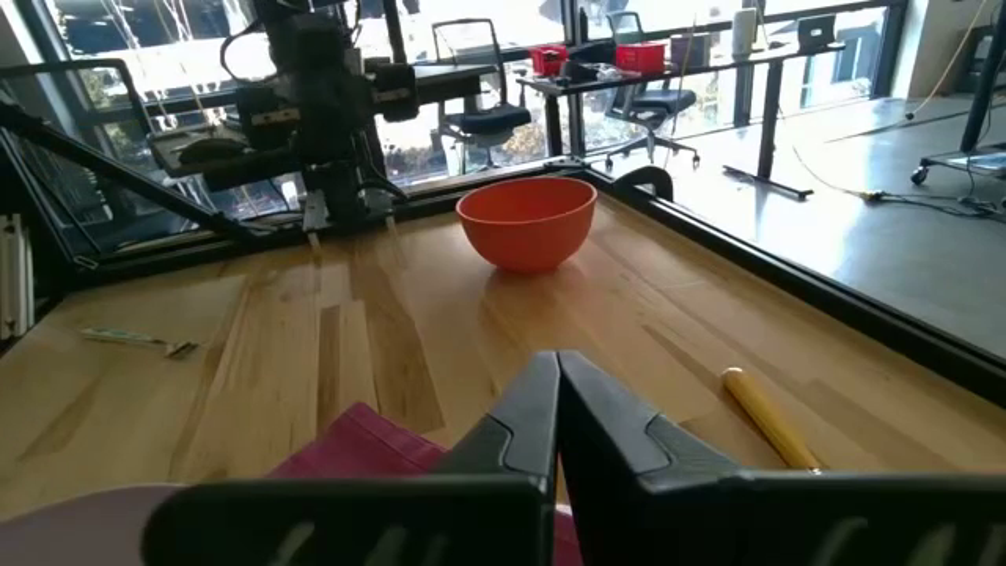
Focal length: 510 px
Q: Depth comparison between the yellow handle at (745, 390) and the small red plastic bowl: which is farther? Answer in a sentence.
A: I'd go with the small red plastic bowl.
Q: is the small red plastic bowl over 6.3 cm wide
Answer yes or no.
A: Yes
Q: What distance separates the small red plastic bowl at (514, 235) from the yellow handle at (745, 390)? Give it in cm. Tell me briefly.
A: roughly 24.6 cm
